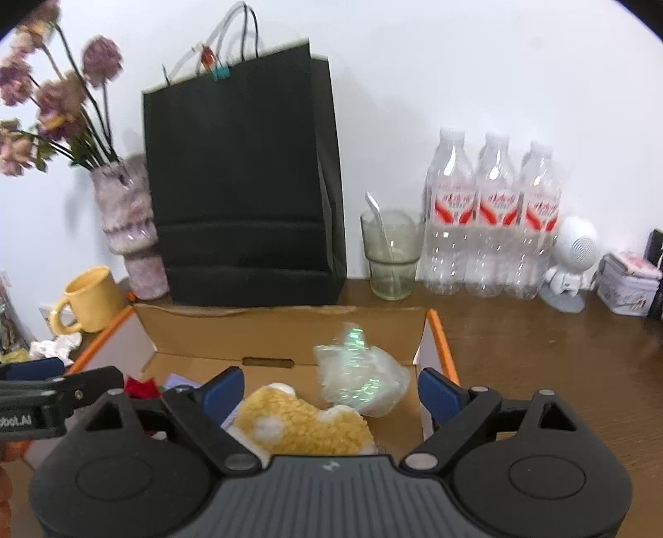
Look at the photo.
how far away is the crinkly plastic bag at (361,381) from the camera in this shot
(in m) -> 0.229m
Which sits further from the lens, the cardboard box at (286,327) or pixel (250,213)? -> pixel (250,213)
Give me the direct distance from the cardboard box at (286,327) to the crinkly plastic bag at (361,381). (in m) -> 0.098m
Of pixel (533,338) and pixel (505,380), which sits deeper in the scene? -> pixel (533,338)
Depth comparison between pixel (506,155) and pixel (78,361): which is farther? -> pixel (506,155)
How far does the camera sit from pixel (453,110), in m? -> 0.330m
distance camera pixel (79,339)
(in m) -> 0.355m
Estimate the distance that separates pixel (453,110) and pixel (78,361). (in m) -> 0.526m
